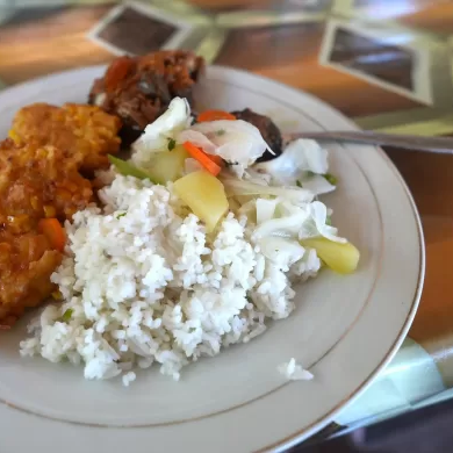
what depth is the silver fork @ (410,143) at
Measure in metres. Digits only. 0.374
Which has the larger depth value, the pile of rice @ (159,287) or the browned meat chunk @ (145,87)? browned meat chunk
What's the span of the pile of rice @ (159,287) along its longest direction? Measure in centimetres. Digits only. 11.4
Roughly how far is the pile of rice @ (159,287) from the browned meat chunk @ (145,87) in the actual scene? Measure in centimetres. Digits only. 12.6
